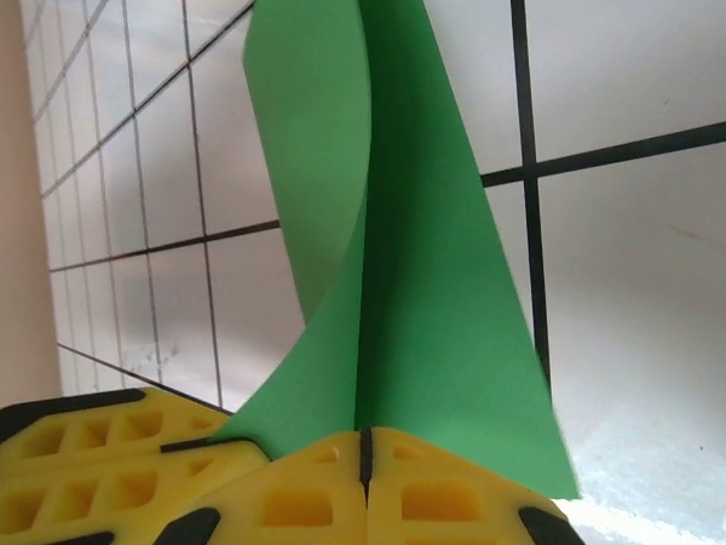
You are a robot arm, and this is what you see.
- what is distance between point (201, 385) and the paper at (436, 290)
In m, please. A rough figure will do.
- 0.20 m
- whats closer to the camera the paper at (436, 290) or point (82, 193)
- the paper at (436, 290)
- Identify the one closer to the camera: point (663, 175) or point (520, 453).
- point (663, 175)
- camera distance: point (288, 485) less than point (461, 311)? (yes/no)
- yes
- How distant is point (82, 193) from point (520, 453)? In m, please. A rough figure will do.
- 0.49 m
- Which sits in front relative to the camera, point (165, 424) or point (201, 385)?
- point (165, 424)
